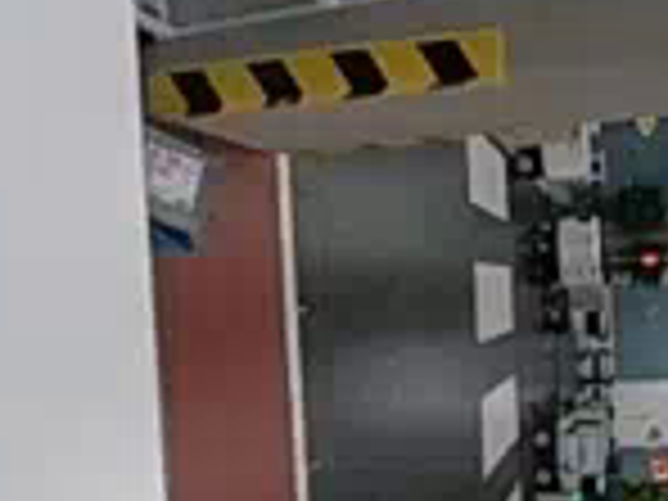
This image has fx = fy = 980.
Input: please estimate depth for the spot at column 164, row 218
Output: 209 centimetres
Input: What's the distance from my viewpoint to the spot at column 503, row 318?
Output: 788 centimetres
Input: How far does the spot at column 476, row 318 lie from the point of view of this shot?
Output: 663 centimetres
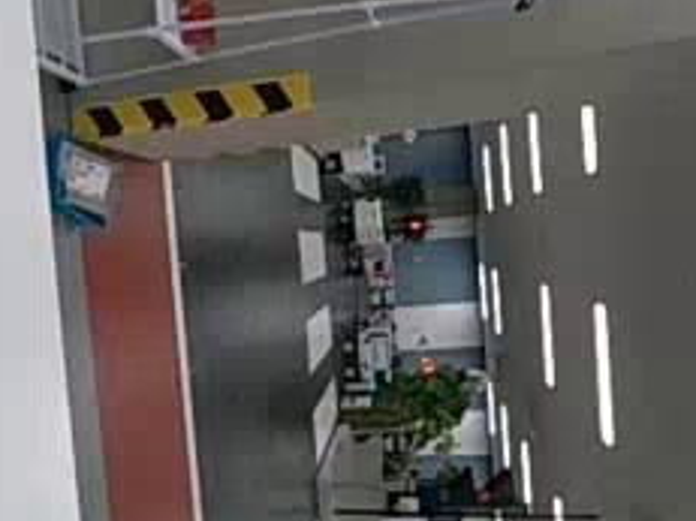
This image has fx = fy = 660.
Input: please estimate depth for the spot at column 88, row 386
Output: 217 centimetres
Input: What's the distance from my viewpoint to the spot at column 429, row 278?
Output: 1205 centimetres
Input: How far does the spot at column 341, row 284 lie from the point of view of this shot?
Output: 1015 centimetres
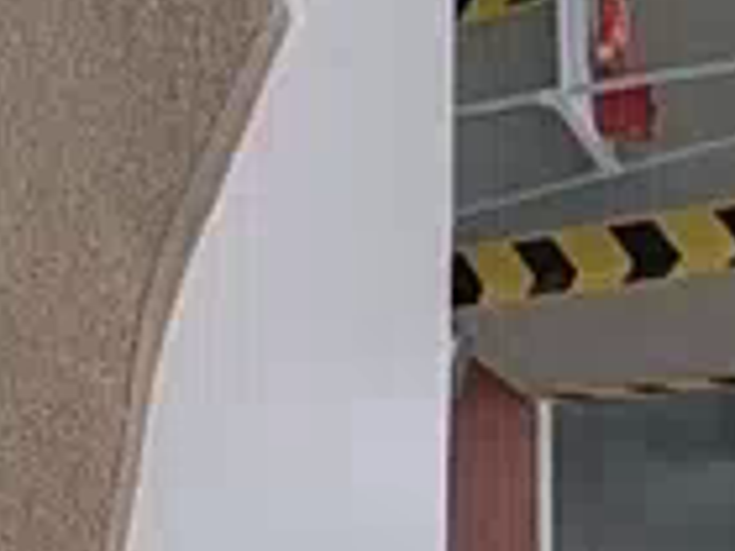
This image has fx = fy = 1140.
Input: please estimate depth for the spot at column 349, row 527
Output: 38 centimetres
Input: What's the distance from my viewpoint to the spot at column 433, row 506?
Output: 44 centimetres
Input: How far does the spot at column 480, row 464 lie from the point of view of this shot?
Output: 276 centimetres
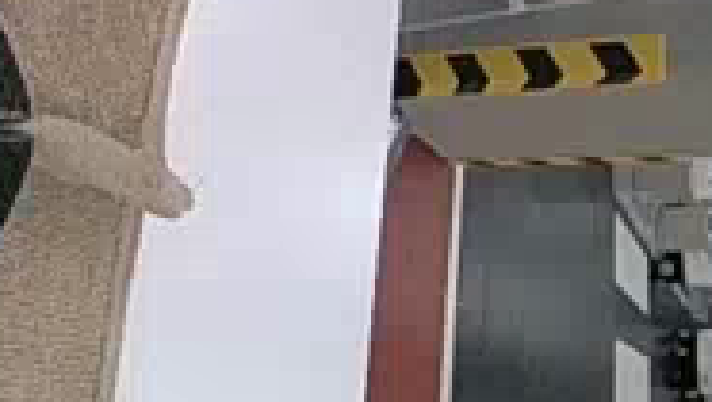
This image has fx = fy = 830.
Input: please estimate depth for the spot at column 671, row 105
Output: 225 centimetres
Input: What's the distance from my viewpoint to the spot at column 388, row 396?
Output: 263 centimetres
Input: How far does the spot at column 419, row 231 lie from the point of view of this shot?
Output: 285 centimetres
